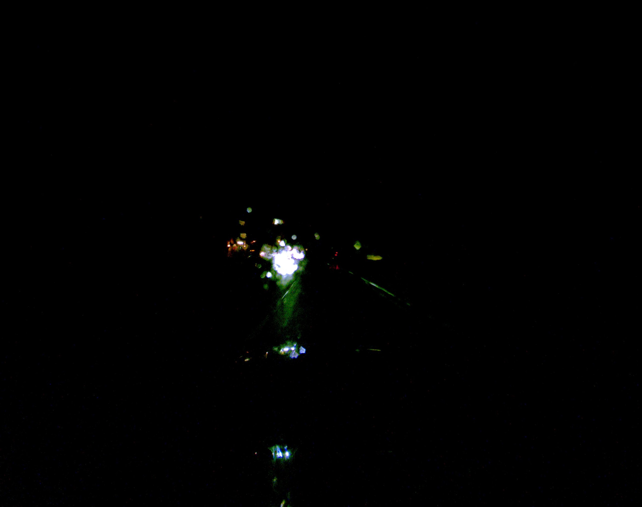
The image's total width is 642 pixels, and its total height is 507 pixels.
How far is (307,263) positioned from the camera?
7739 cm

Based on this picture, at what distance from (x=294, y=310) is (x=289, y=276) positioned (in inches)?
417

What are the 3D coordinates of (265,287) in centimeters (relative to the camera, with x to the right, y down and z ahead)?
(-278, 162, 1115)

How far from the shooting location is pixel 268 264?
107 ft

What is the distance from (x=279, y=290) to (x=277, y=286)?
1210 millimetres

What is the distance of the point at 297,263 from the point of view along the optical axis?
77043 mm

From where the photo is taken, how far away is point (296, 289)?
34.7 ft

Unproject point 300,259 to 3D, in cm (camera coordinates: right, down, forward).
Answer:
(-813, 226, 7718)

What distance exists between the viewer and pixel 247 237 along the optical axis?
69055 millimetres

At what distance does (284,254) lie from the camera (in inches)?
2380

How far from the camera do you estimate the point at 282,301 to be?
774cm

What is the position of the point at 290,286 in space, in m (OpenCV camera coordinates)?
(-1.66, 1.62, 11.38)

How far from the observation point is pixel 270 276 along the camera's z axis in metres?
16.8

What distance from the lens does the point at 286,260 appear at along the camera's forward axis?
198 feet
